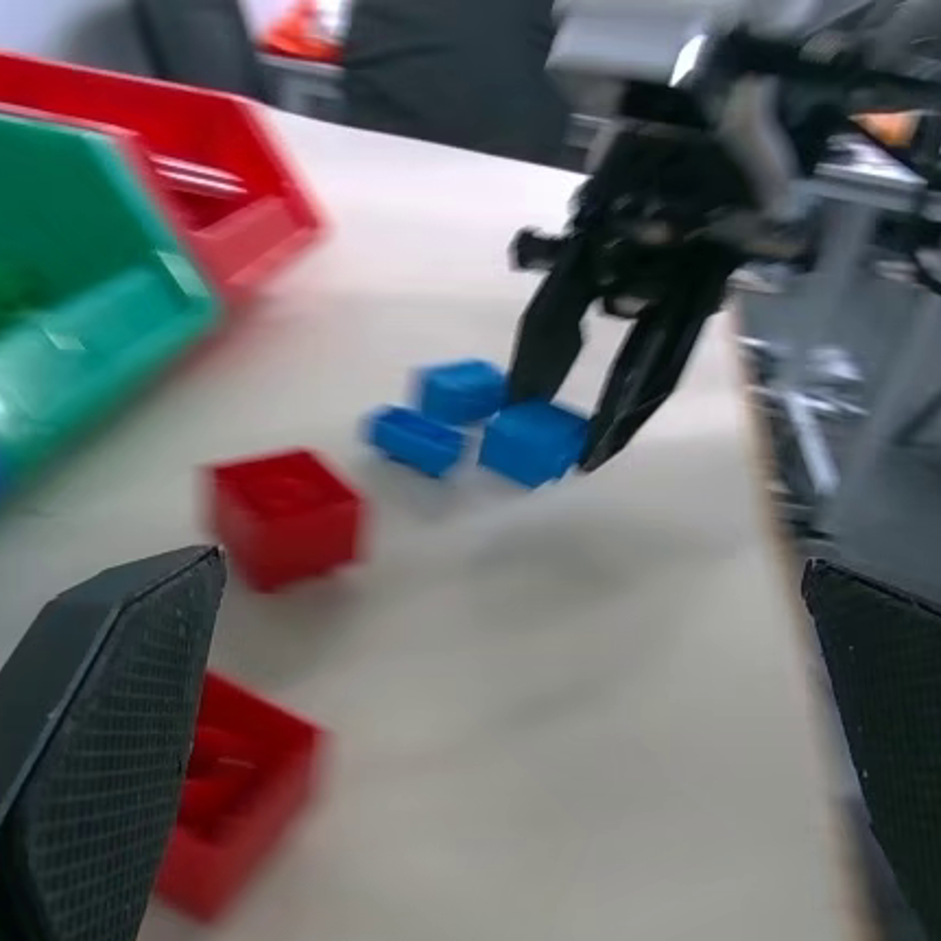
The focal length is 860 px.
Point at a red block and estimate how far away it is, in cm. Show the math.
Location: (249, 780)
Endpoints: (215, 918), (267, 703)
Apparent size = √((267 - 215)² + (918 - 703)²) = 221 px
Actual size ≈ 3.7 cm
Depth = focal length · actual size / apparent size = 860 · 3.7 / 221 = 14.4 cm
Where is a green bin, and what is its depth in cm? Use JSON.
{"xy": [27, 267], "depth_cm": 29.2}
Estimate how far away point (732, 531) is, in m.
0.28
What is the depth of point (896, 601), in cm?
8.5
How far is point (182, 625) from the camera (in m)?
0.09
